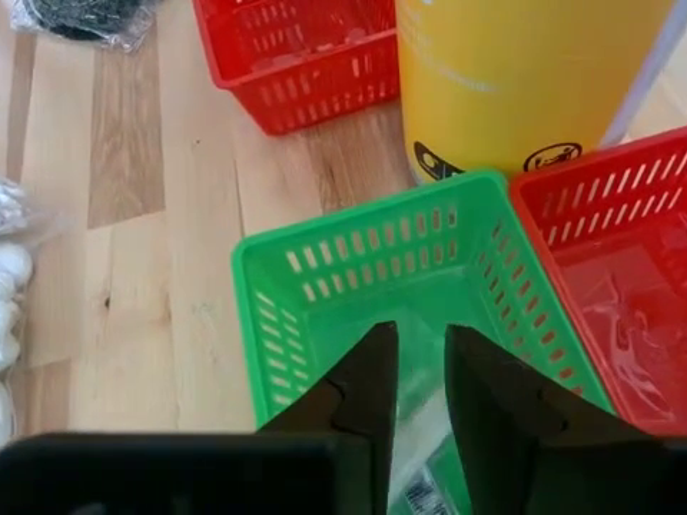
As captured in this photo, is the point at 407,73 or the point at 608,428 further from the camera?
the point at 407,73

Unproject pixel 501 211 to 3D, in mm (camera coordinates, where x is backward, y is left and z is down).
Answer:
(-183, -64, -19)

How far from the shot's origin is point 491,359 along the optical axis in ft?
0.268

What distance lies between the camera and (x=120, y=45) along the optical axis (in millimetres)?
342

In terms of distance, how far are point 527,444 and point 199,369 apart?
194 mm

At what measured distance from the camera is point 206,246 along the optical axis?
0.844 feet

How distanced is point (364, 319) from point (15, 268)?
0.186 m

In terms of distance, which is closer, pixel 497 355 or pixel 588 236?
pixel 497 355

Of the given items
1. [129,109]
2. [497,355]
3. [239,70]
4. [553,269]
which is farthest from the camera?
[129,109]

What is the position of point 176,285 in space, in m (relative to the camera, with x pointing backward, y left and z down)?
(-0.249, 0.087, 0.015)

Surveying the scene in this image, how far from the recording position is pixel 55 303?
256 millimetres

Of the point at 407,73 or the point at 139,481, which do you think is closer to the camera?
the point at 139,481

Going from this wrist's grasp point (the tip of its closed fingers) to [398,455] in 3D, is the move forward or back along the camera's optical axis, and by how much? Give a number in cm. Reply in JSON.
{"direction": "forward", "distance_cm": 7.6}

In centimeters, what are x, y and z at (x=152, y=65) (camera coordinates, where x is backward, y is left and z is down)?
(-32.9, 13.1, -13.3)

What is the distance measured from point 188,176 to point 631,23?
233 millimetres

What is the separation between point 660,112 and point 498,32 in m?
0.178

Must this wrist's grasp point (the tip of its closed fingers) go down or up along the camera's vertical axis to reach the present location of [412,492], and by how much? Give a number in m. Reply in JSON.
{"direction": "down", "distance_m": 0.071}

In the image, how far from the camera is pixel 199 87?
1.025ft

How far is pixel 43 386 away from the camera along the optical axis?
23.6 cm

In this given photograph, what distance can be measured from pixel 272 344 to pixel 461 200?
0.321 ft

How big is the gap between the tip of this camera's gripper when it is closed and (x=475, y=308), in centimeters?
11.8

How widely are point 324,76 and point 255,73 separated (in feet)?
0.118

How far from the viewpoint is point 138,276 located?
25.6 cm

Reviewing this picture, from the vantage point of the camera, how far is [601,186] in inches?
7.55

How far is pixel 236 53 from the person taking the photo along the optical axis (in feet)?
0.969

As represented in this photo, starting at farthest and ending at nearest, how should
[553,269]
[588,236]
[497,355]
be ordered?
[588,236] → [553,269] → [497,355]

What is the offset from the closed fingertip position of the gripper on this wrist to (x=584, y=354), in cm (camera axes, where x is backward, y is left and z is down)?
(-3.9, -6.1, 1.3)
